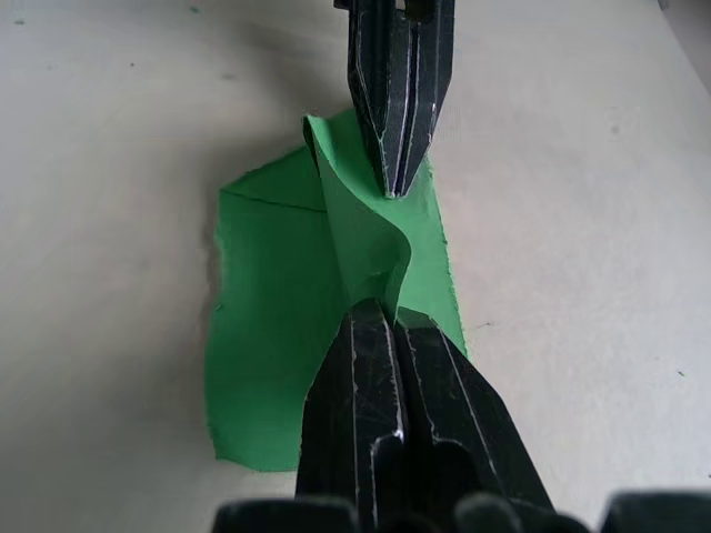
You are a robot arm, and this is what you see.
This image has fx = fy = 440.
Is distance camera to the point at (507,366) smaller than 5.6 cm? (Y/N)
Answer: N
